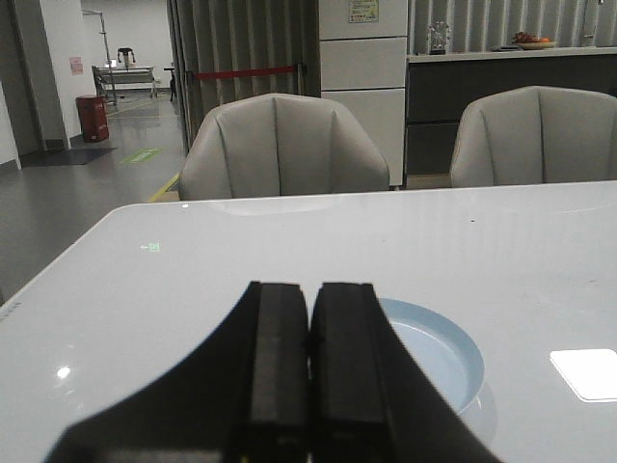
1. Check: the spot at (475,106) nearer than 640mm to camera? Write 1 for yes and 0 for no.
0
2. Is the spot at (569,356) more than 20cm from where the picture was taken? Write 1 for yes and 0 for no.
1
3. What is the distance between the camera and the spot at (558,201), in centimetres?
83.7cm
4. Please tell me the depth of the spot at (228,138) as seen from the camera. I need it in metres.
1.131m
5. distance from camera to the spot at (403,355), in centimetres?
8.7cm
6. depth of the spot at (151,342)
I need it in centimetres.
47.2cm
